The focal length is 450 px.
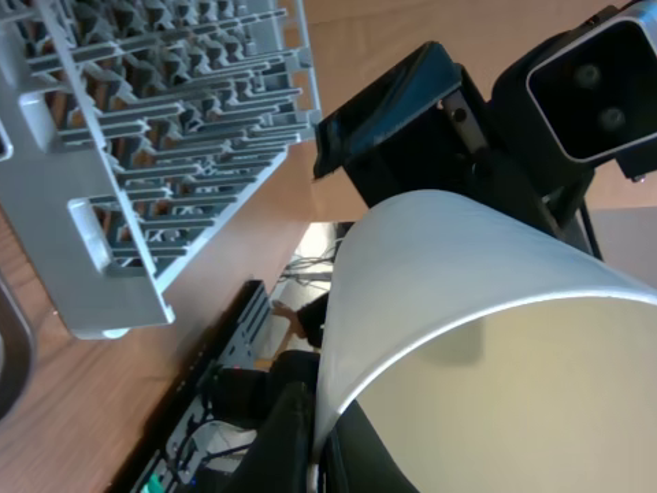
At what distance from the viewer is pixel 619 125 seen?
0.541 ft

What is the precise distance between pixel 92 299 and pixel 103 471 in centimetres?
17.3

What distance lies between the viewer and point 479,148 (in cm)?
19.3

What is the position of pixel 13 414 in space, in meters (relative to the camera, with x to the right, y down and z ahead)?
(-0.223, 0.119, 0.302)

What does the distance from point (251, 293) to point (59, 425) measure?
344 mm

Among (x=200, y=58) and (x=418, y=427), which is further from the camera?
(x=200, y=58)

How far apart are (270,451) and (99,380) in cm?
38.7

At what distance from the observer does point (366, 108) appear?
145 millimetres

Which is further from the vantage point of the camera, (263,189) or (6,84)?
(263,189)

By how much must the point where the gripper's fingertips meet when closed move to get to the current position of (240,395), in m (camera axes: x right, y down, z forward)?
(-0.093, 0.130, 0.392)

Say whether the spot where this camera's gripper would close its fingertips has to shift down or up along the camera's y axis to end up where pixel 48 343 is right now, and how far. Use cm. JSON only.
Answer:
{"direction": "down", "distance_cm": 4.2}

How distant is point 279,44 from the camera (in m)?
0.668

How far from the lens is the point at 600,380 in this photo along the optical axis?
0.106 meters

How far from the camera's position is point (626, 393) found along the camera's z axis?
10.0 centimetres

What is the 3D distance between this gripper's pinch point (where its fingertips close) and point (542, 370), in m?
0.065

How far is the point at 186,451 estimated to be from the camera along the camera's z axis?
476mm

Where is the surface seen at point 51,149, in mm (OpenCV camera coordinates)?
(-180, -63, 279)

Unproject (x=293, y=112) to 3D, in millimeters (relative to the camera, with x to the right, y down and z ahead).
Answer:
(-54, -204, 678)

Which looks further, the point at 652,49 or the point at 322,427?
the point at 652,49

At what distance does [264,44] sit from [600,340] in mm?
665

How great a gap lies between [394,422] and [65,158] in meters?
0.262

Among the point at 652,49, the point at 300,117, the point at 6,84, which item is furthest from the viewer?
the point at 300,117

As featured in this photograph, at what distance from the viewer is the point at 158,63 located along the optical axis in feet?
1.511

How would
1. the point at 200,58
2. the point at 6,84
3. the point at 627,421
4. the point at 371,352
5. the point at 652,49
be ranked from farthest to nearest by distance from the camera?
the point at 200,58
the point at 6,84
the point at 652,49
the point at 627,421
the point at 371,352

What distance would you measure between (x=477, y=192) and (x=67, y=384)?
0.350 m

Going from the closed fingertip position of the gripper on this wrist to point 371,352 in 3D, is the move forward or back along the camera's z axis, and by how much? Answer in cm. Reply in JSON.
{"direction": "back", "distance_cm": 2.4}

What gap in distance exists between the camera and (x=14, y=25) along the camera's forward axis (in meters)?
0.249
